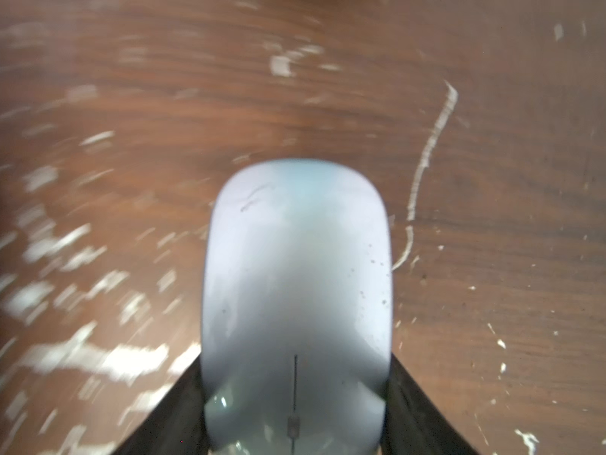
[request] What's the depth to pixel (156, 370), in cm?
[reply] approximately 12.3 cm
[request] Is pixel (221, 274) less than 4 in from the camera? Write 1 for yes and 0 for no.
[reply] 1
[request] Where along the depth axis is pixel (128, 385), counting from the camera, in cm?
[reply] approximately 12.2 cm
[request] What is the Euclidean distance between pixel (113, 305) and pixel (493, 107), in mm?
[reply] approximately 209 mm
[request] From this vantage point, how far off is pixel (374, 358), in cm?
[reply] approximately 7.2 cm
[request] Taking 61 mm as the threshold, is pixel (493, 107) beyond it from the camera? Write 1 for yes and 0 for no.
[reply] 1
